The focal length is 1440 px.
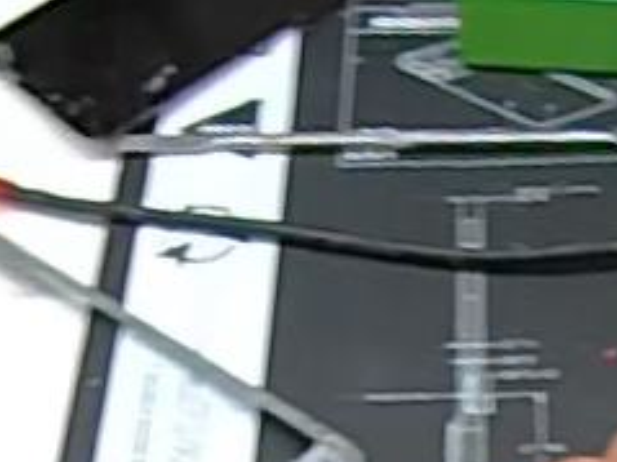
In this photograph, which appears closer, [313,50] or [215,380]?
[215,380]

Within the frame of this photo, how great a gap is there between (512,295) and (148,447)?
0.331 feet

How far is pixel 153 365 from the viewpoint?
1.224ft

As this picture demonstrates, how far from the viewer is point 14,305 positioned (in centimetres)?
39.6

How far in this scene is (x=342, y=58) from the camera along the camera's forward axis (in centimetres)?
43.8

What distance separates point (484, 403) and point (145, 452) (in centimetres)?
8.4

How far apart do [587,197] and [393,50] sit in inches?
3.22

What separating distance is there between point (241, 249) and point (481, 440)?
9.0 centimetres

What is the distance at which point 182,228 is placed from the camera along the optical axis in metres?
0.40

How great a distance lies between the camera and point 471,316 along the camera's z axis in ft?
1.22

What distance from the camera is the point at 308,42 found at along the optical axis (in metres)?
0.44

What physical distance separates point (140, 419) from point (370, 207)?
88mm

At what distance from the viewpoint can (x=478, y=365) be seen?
0.36 metres

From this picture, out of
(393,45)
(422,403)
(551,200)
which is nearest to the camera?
(422,403)

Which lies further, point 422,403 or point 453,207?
point 453,207

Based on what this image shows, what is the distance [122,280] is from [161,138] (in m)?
0.05

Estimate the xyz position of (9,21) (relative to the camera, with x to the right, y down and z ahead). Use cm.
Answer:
(-9.5, -6.7, 47.3)

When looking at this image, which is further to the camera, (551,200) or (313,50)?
(313,50)

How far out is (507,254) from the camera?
383mm

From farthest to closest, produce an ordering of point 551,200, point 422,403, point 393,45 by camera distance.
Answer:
point 393,45 → point 551,200 → point 422,403

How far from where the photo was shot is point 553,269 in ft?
1.24

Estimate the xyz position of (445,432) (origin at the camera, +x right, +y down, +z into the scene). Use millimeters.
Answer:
(33, 49, 350)

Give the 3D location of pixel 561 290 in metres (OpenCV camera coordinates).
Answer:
(0.066, 0.015, 0.373)
